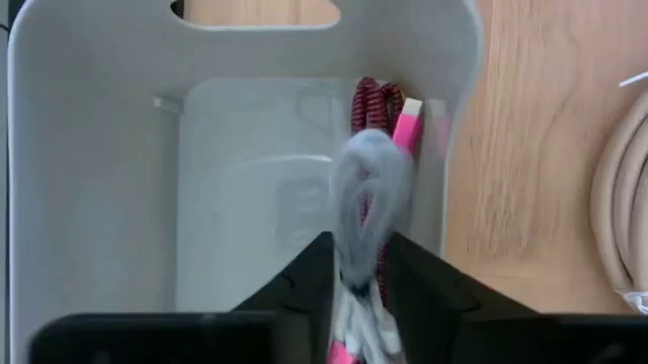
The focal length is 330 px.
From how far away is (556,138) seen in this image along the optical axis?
15.0cm

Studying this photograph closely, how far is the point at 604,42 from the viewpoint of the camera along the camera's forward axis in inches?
5.73

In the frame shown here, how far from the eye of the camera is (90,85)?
122 mm

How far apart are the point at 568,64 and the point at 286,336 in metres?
0.174

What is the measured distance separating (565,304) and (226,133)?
0.184 meters

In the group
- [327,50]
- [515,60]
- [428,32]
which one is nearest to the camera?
[428,32]

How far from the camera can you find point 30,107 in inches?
4.05

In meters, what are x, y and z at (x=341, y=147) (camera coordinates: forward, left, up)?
(0.161, -0.007, 0.019)

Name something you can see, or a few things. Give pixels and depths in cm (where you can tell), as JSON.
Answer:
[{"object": "bin", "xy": [122, 152], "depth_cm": 13.9}, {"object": "red-and-black braided cable", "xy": [377, 111]}]

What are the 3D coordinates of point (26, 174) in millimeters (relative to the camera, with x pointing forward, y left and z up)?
(101, 93, 3)

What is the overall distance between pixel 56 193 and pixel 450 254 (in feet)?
0.535

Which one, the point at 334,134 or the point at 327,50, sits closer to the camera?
the point at 327,50

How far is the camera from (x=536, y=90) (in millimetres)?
150

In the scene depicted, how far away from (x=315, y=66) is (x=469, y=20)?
0.081 m

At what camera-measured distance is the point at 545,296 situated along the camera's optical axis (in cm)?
15.3

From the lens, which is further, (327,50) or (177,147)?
(177,147)

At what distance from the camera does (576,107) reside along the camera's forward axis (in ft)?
0.486

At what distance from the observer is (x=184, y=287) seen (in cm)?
17.5
